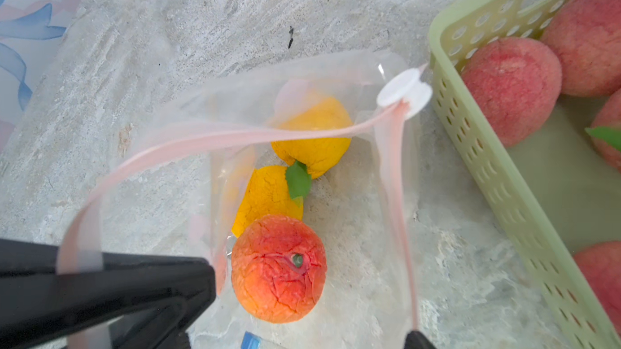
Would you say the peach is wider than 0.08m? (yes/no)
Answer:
no
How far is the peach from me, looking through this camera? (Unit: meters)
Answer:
0.176m
